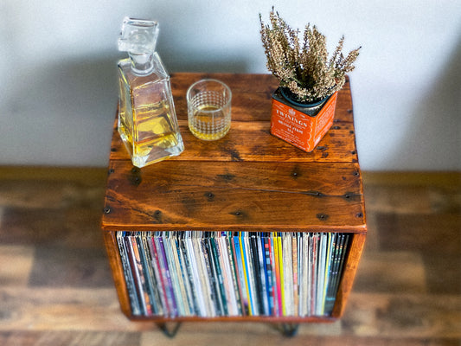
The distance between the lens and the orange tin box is 4 feet.
